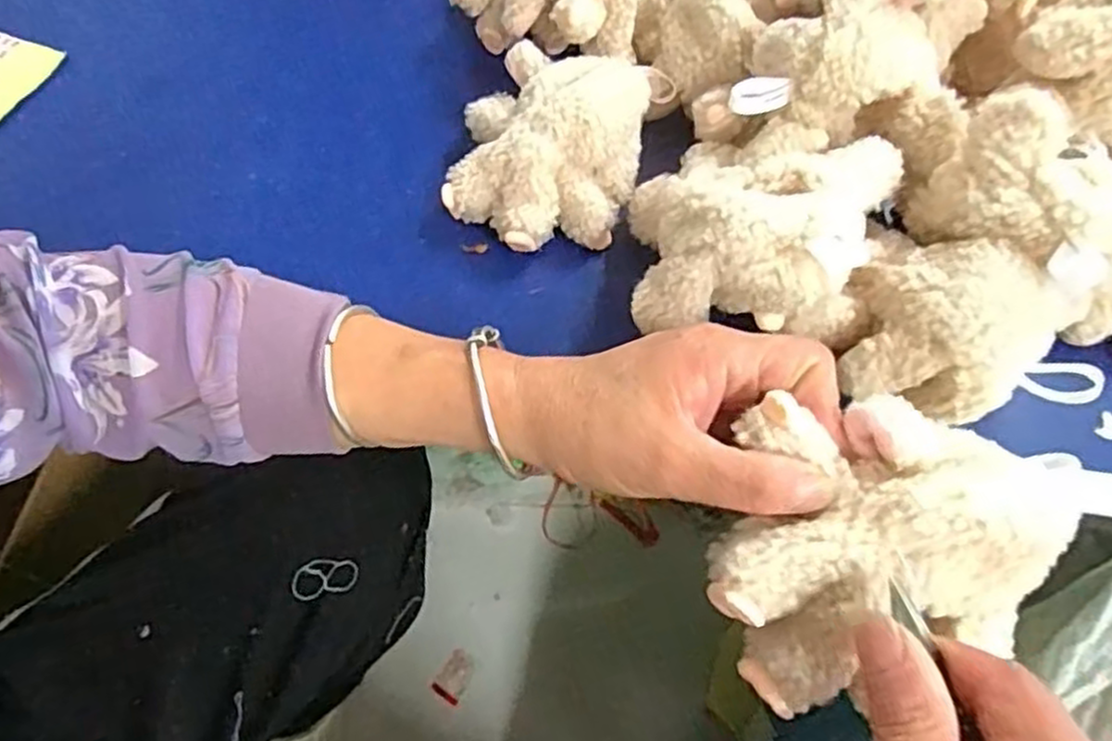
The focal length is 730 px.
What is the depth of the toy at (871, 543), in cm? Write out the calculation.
Opposite edges: (709, 552), (1066, 550)
Physical span ≈ 12.6 cm
Apparent span = √((1066 - 709)² + (552 - 550)²) = 357 px
Depth = focal length × physical span / apparent span = 730 × 12.6 / 357 = 25.8 cm
